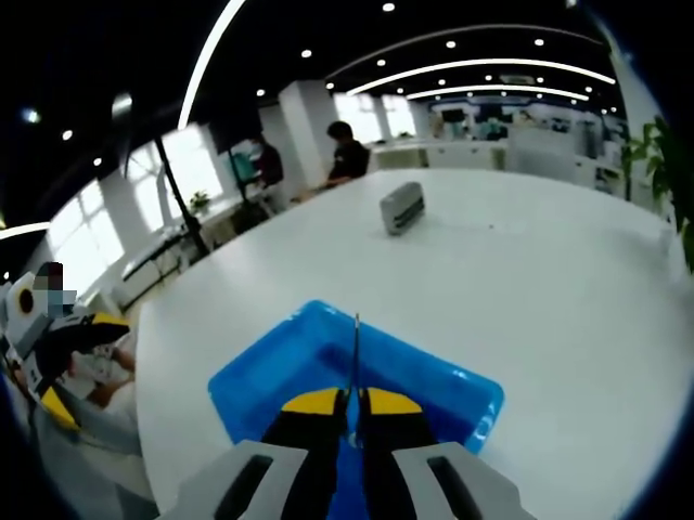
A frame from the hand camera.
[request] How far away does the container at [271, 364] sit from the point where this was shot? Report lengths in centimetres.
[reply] Maybe 17.7 centimetres.
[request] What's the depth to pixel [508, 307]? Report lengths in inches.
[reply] Roughly 7.7 inches from the viewpoint.
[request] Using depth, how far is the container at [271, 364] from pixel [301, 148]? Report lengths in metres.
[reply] 3.938 metres or so.
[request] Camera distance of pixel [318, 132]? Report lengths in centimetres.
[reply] 308.8 centimetres from the camera.
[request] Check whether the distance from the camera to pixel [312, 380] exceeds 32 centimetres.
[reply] no
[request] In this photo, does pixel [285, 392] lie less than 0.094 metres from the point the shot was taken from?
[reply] no
